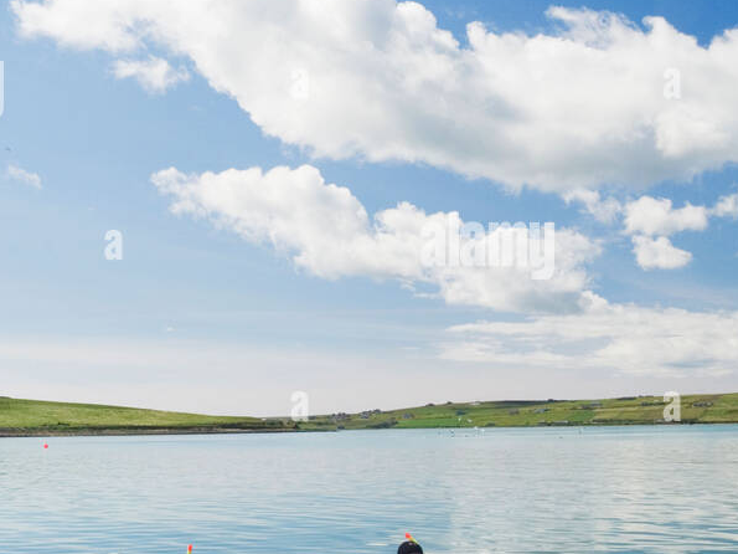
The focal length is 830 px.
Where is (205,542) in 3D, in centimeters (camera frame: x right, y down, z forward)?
(-693, 1165, 3721)

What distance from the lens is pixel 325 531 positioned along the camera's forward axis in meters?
39.7

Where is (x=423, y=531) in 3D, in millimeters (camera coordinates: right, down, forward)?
(2687, 11958, 38464)

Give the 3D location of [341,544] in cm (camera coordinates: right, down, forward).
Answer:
(-100, 1133, 3505)

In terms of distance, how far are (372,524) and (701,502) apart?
19.5 meters

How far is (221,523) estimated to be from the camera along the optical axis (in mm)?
43998

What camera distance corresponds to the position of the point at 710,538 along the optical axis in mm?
32028

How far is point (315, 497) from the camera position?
2266 inches

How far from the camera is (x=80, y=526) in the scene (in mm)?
43025

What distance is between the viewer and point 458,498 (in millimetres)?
54848

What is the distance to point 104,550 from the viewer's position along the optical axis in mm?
34406

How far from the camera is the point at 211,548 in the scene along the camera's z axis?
35299 millimetres

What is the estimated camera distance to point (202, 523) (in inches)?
1740
